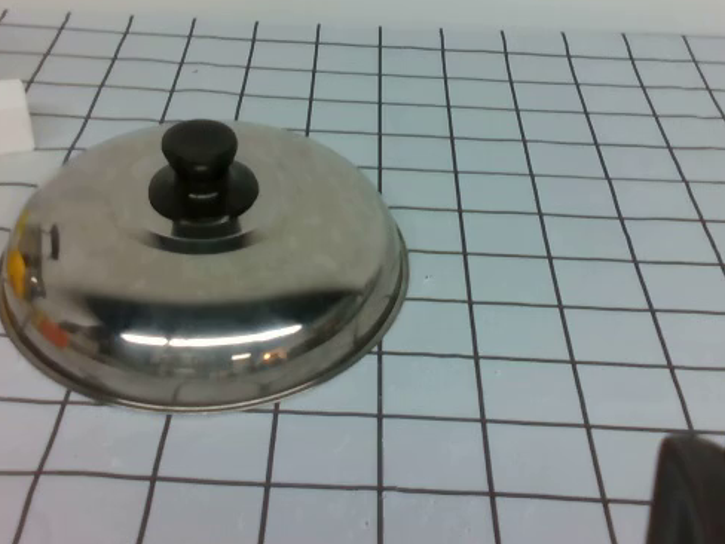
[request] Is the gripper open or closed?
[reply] It can't be told from this photo, since only a dark shape at the lower right edge might be part of the gripper.
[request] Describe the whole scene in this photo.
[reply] A shiny metal pot lid with a black knob rests on a pale surface marked with a grid of dark lines. Part of a white object shows at the left edge, and a dark, blurry shape is in the lower right corner. The right side of the gridded surface is mostly empty.
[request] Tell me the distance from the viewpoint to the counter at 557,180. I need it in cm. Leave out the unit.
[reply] 56.2
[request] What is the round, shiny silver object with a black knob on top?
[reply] A metal pot lid
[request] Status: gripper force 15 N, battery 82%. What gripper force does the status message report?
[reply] The reported gripper force is 15 N.
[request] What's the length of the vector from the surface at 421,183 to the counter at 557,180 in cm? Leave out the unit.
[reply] 8.8
